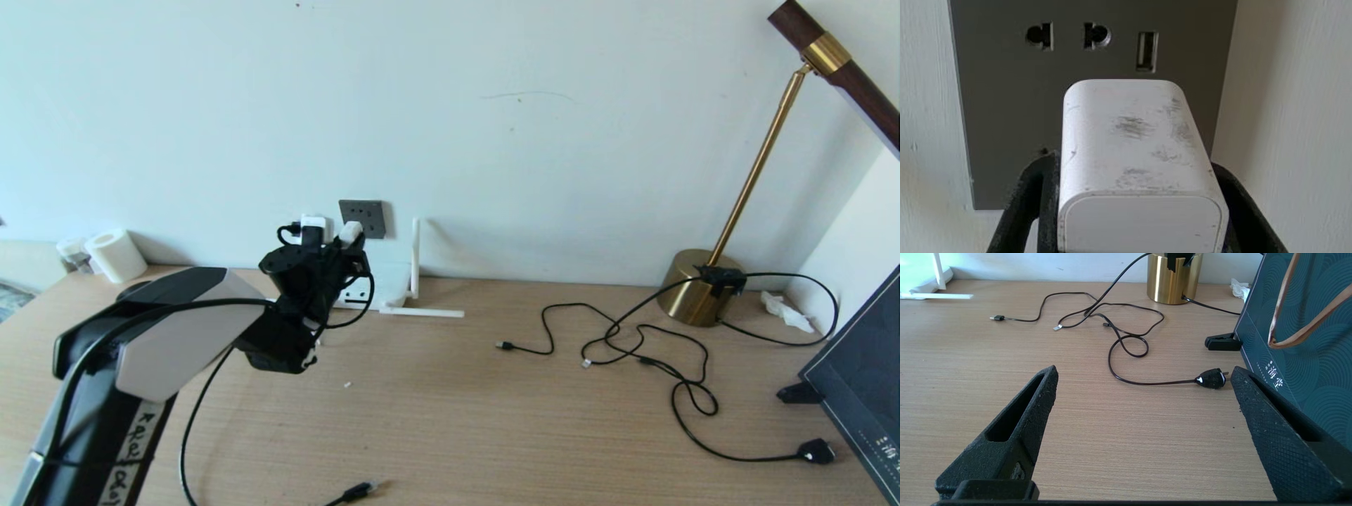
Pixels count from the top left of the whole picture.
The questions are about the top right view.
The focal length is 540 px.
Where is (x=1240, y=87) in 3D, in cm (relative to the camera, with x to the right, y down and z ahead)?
(3.9, -1.3, 19.4)

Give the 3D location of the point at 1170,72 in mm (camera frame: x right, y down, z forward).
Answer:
(14, -17, 180)

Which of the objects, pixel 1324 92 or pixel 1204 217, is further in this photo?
pixel 1324 92

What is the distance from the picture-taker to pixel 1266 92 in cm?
19.7

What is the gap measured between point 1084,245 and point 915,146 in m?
0.115

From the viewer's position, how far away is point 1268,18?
0.608 feet

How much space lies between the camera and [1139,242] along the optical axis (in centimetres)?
9.4

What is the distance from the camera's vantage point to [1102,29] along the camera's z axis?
17.4cm

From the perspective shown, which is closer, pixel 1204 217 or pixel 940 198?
pixel 1204 217

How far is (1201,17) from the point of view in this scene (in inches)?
6.84

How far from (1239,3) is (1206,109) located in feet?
0.114

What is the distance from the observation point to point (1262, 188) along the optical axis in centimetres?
21.4

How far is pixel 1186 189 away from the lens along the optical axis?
92 millimetres

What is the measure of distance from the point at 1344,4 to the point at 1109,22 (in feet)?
0.256

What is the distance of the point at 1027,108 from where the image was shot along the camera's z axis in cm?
17.8

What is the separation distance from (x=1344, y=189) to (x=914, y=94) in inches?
6.51

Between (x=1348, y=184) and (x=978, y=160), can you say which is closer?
(x=978, y=160)
